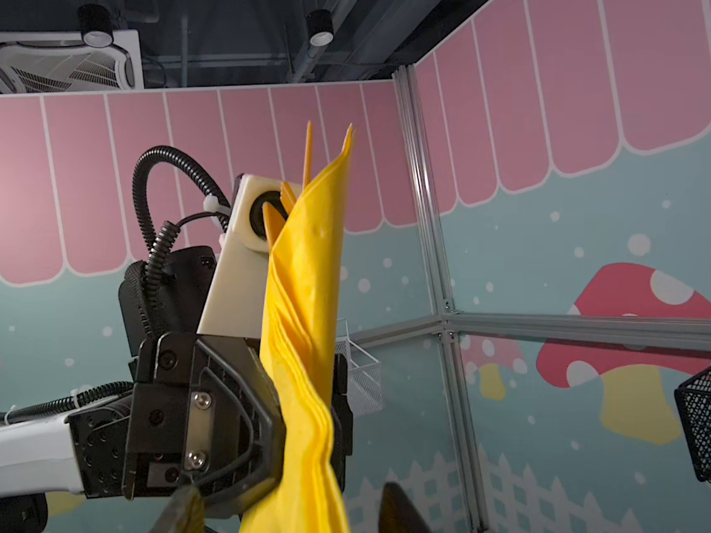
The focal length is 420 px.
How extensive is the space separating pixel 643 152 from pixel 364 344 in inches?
20.73

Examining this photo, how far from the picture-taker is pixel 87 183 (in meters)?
0.69

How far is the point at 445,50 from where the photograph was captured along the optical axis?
88.7 cm

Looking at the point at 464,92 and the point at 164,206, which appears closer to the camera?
the point at 164,206

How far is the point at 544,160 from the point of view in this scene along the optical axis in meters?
0.73

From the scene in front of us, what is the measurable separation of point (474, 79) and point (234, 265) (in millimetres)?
768

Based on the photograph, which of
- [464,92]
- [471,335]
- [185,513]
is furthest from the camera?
[471,335]

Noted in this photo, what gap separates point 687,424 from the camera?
0.42m

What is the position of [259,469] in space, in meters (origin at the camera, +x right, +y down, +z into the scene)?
(-0.028, 0.053, 0.115)

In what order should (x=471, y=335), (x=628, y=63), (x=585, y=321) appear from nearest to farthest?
(x=628, y=63) → (x=585, y=321) → (x=471, y=335)

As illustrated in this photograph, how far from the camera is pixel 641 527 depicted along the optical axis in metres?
0.67

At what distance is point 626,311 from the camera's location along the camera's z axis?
0.65 meters

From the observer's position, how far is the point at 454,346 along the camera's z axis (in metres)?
0.96

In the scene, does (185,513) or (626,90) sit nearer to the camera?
(185,513)

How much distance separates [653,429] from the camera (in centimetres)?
64.3

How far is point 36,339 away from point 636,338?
2.938ft

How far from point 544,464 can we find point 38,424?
801mm

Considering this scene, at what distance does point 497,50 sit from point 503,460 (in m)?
0.72

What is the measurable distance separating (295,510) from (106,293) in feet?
2.41

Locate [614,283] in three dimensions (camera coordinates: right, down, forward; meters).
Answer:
(0.354, 0.024, 0.658)

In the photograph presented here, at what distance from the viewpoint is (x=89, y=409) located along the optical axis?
0.28 m

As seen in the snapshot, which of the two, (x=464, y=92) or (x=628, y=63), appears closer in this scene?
(x=628, y=63)

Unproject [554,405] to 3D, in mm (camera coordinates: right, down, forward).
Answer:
(327, 222, 776)
